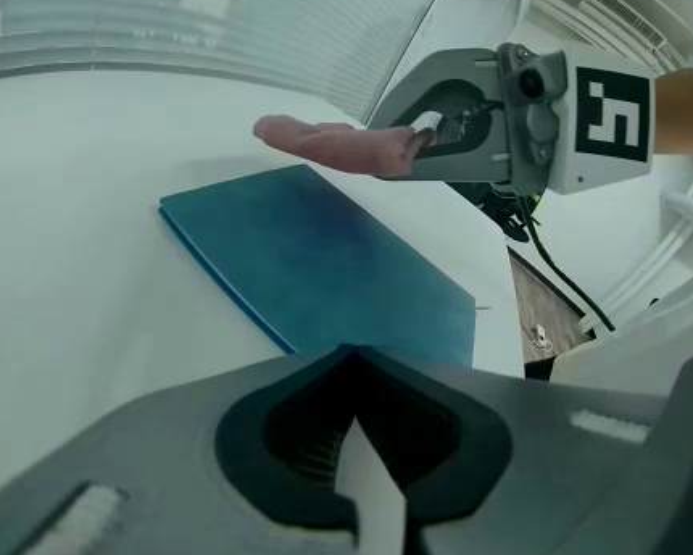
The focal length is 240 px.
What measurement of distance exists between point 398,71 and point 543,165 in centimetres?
98.5

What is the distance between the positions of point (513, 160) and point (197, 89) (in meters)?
0.405

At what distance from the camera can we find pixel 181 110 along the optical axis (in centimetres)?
20.4

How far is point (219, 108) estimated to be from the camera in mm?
249

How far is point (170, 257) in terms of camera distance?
4.66 inches

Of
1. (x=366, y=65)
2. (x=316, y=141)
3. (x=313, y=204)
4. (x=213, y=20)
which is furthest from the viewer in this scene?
(x=366, y=65)

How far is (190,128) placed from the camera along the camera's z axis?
0.195 metres

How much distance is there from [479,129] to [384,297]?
13.5 cm

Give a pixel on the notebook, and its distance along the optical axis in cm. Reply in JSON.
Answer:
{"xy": [316, 265], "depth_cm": 16.1}

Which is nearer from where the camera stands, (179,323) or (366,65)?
(179,323)

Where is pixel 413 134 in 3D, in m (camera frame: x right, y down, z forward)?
(0.042, -0.087, 0.131)

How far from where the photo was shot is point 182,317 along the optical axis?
0.106 meters

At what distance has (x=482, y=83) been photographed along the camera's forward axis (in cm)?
11.0

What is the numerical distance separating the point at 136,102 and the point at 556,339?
323.7 centimetres

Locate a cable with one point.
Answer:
(564, 281)

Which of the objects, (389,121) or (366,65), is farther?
(366,65)

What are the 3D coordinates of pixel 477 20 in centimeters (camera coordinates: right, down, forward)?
(80.9, -149.6, 84.2)

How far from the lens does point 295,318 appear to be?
0.131m

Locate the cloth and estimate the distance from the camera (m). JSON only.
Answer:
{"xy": [323, 142], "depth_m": 0.126}

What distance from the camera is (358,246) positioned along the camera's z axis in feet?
0.647
